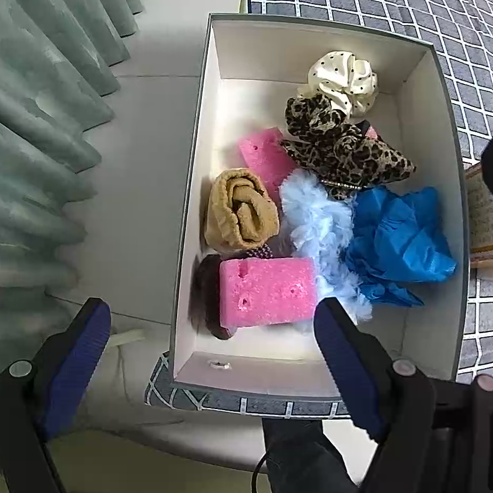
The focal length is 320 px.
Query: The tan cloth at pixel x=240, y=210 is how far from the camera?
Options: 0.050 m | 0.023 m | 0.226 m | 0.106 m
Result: 0.226 m
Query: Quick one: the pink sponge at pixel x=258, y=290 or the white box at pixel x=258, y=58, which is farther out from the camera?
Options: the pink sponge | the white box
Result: the white box
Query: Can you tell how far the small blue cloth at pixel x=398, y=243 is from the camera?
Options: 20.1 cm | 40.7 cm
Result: 20.1 cm
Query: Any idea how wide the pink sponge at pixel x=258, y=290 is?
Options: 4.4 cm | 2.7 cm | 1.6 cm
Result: 4.4 cm
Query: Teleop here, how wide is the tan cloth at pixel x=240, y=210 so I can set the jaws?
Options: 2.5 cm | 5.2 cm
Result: 5.2 cm
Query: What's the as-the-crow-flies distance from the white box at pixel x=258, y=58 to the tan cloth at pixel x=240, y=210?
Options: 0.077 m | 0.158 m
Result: 0.158 m
